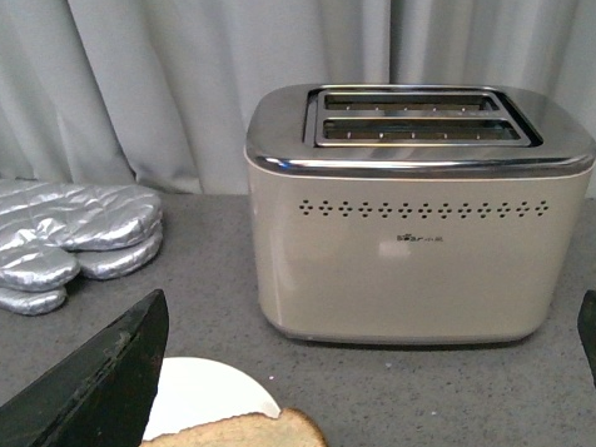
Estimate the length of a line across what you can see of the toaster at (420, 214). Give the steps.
True span ~ 22.9 cm
Edges: (252, 212), (576, 217)
Span in the image = sqrt((576 - 252)**2 + (217 - 212)**2) = 324 px
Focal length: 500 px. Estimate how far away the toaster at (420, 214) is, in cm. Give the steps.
Depth = focal length * true span / span in the image = 500 * 22.9 / 324 = 35.3 cm
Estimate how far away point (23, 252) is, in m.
0.470
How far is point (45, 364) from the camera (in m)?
0.405
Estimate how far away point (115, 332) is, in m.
0.083
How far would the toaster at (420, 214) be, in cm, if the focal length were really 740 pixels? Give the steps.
Depth = focal length * true span / span in the image = 740 * 22.9 / 324 = 52.3 cm
